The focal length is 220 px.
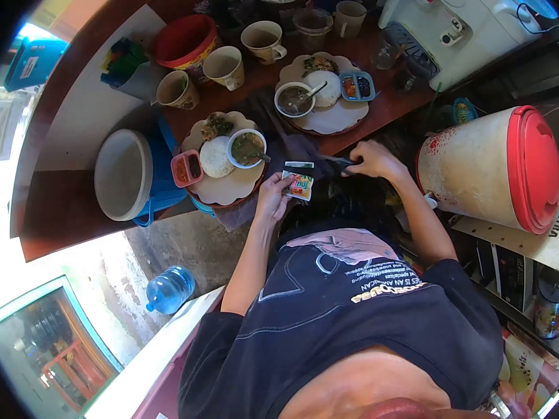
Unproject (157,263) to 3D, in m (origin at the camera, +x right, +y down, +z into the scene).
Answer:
(-1.026, 0.436, 1.544)

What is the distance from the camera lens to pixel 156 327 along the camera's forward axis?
4.160 feet

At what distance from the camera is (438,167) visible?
403 mm

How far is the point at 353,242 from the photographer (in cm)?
36.9

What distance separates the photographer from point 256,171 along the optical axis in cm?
51.6

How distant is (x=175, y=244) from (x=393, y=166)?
5.320 feet

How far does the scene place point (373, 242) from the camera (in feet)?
1.182

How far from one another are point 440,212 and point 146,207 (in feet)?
3.213

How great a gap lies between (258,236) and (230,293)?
0.126 m

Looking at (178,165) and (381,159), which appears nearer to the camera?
(381,159)

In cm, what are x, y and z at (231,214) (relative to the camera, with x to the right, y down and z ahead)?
(-12.5, 1.3, 55.0)

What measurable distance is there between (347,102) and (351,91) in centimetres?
3.1

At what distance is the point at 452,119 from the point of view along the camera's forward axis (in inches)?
17.25

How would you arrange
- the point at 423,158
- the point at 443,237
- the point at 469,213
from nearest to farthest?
the point at 443,237, the point at 469,213, the point at 423,158

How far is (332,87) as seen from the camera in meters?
0.443

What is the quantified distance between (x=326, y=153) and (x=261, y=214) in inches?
8.62

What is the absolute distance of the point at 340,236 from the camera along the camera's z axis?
381mm

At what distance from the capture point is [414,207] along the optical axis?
1.079 ft

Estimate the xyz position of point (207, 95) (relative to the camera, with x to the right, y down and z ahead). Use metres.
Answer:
(-0.212, -0.328, 0.537)

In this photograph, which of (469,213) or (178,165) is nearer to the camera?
(469,213)

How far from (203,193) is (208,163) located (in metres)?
0.084

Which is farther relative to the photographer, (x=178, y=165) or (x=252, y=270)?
(x=178, y=165)

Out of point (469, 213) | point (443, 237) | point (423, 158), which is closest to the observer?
point (443, 237)
